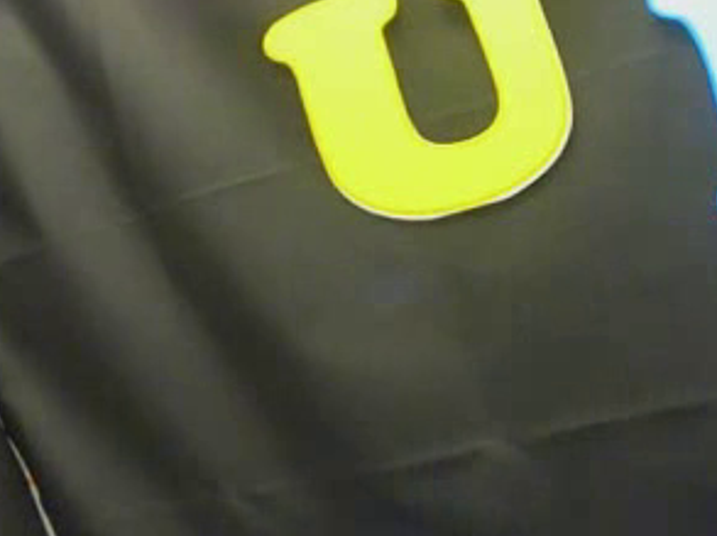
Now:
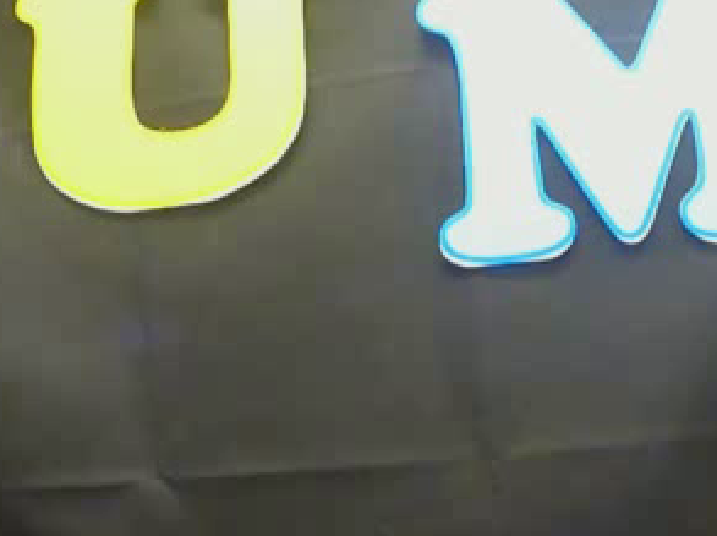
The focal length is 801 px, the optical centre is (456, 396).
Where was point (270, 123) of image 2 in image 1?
[545, 121]
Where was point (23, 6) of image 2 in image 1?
[270, 46]
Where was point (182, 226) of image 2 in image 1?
[485, 224]
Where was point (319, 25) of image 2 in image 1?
[560, 25]
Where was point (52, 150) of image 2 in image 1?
[347, 174]
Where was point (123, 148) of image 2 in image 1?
[416, 162]
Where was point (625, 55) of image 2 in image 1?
out of view
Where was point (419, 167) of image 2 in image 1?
[685, 143]
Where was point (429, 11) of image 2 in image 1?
out of view
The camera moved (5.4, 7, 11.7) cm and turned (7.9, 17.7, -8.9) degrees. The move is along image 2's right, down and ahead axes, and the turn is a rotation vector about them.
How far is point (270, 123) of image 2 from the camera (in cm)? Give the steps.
In image 1: (545, 121)
Lens distortion: too large to triangulate
Depth: about 64.1 cm
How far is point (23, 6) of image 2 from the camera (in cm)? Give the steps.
In image 1: (270, 46)
Lens distortion: too large to triangulate
Depth: about 63.0 cm
